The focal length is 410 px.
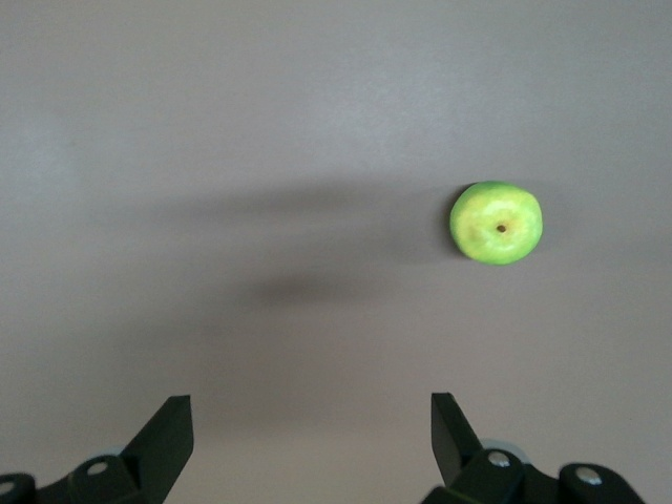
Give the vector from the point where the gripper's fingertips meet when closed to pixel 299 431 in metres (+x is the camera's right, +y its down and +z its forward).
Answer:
(-0.037, 0.157, 0.331)

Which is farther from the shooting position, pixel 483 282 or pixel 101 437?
pixel 101 437

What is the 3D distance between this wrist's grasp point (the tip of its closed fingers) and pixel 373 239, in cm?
28.7

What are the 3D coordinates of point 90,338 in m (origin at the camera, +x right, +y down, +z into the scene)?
(-0.293, 0.100, 0.476)

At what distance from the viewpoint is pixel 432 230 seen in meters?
0.43

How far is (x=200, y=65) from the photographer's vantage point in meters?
0.40

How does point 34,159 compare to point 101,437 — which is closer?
point 34,159

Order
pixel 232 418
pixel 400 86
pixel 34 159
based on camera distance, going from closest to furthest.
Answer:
pixel 400 86 → pixel 34 159 → pixel 232 418

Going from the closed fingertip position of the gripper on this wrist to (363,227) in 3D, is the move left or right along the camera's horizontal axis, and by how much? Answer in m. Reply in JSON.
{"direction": "right", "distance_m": 0.038}

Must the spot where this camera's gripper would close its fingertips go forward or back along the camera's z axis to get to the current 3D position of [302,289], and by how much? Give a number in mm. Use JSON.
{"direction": "forward", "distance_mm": 289}

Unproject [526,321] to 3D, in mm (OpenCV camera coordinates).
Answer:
(210, 76, 452)

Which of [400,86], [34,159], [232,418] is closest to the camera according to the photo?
[400,86]

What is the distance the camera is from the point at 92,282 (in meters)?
0.46

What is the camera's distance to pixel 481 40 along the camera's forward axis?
0.39m

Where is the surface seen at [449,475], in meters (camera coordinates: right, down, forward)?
(0.034, 0.068, 0.124)

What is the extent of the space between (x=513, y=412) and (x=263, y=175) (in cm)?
39.7

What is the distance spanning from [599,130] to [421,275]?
228 millimetres

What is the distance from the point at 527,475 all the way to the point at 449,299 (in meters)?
0.36

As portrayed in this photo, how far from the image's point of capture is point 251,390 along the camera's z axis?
484 mm

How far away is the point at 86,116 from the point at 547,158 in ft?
1.56

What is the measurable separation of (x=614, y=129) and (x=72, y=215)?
0.57 metres

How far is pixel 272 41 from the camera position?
39.3cm

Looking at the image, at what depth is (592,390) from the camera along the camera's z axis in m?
0.47

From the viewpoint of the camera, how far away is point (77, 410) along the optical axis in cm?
50.0

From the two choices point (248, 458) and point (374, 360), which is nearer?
point (374, 360)

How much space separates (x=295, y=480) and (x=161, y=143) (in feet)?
1.42

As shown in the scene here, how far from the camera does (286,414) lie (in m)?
0.49
